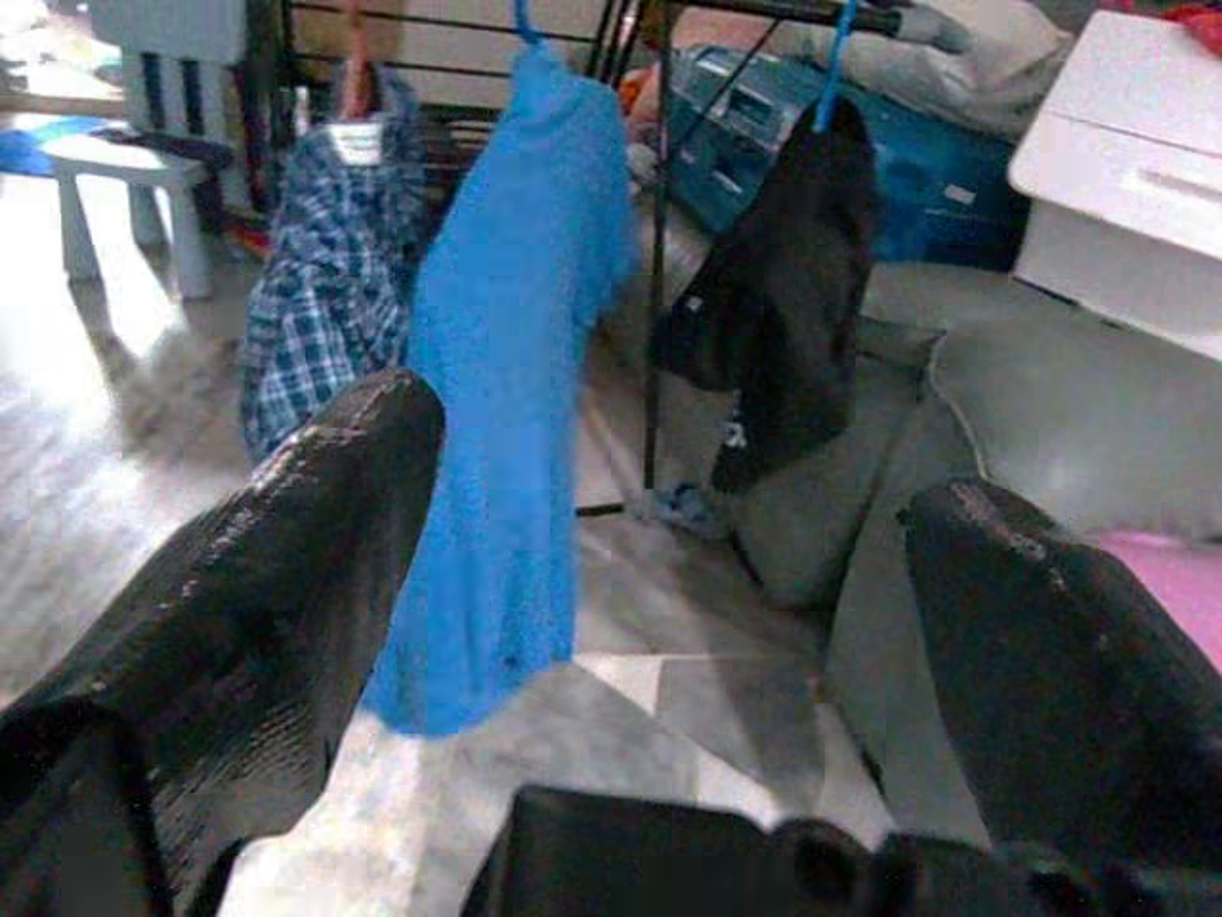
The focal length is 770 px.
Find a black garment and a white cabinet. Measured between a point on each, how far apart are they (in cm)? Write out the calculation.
Black garment: at (783, 308), depth ≈ 62.0 cm
White cabinet: at (1127, 155), depth ≈ 80.3 cm
Difference in the image plane ≈ 44.9 cm
Depth difference = 80.3 - 62.0 = 18.3 cm
Distance = sqrt(difference in the image plane^2 + depth difference^2) = sqrt(44.9^2 + 18.3^2) = 48.5 cm
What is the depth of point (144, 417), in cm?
133.2
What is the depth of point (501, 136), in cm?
51.8
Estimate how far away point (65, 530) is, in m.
1.102
